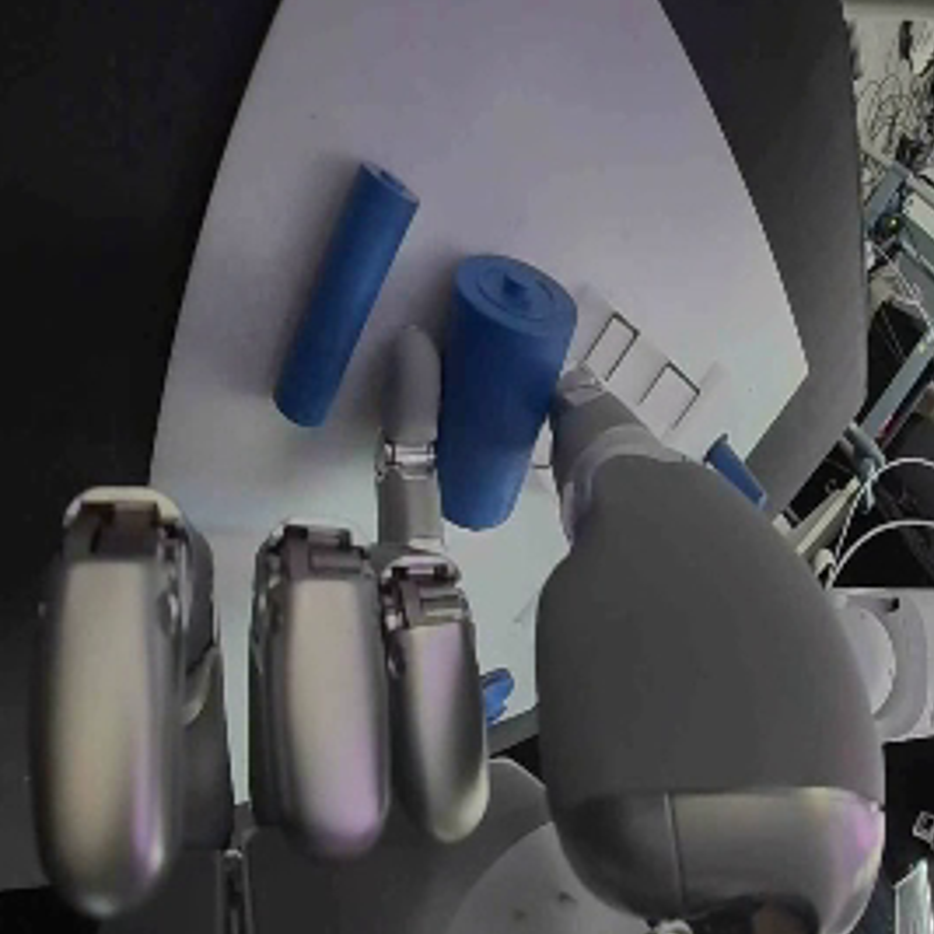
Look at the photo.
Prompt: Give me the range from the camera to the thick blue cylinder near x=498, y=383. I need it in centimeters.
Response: 11.4 centimeters

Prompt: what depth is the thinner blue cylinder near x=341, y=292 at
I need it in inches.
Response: 3.8 inches

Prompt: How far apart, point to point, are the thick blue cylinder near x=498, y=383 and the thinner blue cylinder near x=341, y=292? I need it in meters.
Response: 0.041 meters

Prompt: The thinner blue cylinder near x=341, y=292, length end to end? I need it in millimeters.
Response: 51 millimeters

